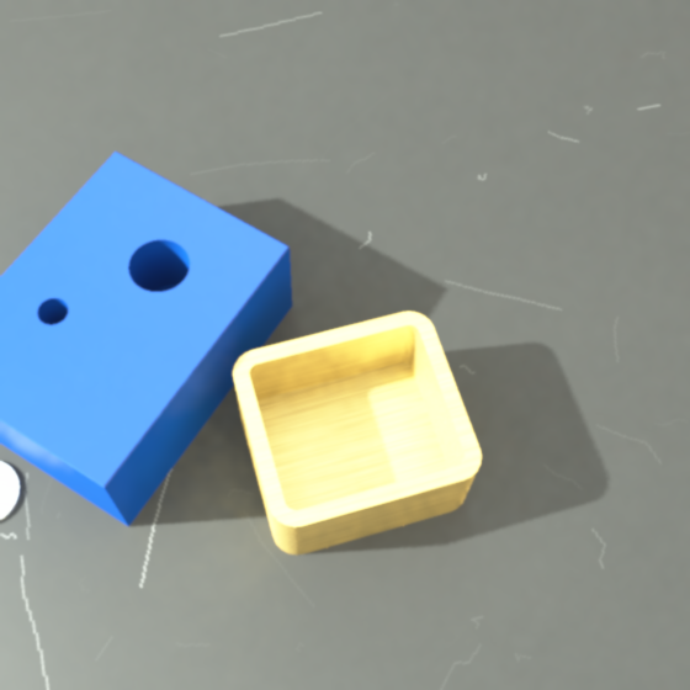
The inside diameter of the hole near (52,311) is 1.1cm.
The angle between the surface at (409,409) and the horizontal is 0 deg.
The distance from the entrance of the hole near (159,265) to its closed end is 3.4cm.
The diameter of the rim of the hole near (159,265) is 2.3cm.
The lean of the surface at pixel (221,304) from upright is 90 deg.
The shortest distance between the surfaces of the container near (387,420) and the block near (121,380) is 0.8cm.
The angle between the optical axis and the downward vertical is 26 deg.
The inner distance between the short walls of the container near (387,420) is 6.4cm.
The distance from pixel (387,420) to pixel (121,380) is 10.3cm.
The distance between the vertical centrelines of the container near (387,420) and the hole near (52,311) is 11.3cm.
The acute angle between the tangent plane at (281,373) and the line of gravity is 0 deg.
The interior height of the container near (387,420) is 3.2cm.
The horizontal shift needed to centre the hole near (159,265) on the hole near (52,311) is 4.1cm.
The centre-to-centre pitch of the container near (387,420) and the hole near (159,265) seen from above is 9.0cm.
